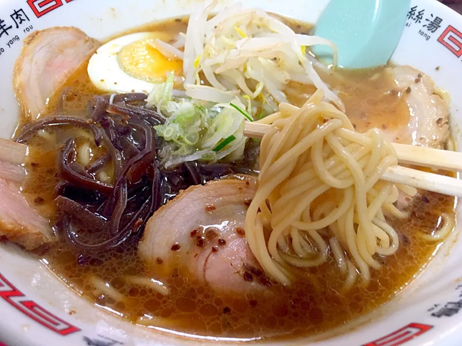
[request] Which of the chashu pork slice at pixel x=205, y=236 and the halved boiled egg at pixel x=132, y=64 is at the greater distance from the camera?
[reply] halved boiled egg
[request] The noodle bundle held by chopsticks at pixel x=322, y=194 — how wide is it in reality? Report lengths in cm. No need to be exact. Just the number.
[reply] 6
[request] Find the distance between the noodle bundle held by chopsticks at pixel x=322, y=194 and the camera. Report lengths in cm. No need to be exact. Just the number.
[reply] 21
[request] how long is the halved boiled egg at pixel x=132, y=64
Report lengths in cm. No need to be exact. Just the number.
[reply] 5
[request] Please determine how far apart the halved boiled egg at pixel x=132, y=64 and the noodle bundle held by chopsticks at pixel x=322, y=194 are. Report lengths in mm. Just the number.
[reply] 151
